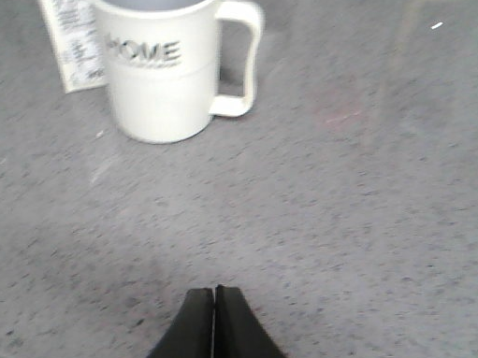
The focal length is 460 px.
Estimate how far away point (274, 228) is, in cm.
28.1
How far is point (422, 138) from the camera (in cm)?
33.5
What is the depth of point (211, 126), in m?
0.343
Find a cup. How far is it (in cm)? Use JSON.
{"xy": [160, 43], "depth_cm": 26.8}
